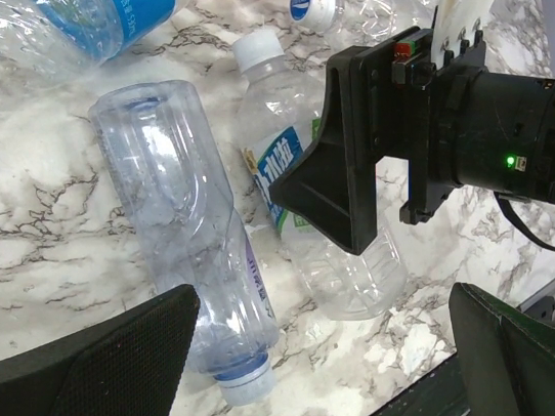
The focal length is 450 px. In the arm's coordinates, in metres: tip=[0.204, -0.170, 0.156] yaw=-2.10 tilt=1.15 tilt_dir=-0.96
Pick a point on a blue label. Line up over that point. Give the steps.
Blue label: pixel (299, 6)
Spot straight below the gripper: (153, 289)
Offset right in the picture ≈ 0.082 m
Offset up in the picture ≈ 0.197 m
Picture right, in the arm's axes = (cos(yaw), sin(yaw)) = (cos(-2.10), sin(-2.10)) = (-0.505, -0.863)
Picture up, in the arm's axes = (-sin(yaw), cos(yaw)) = (0.863, -0.505)
Move = offset right × picture right + offset up × picture up = 0.082 × (-0.505, -0.863) + 0.197 × (0.863, -0.505) = (0.129, -0.170) m
Target = tip + move = (0.204, -0.170) + (0.129, -0.170) = (0.333, -0.340) m
Length of the move = √(0.129² + (-0.170)²) = 0.213 m
Lined up to begin with (within 0.02 m)? 0.213 ≥ 0.02, so no
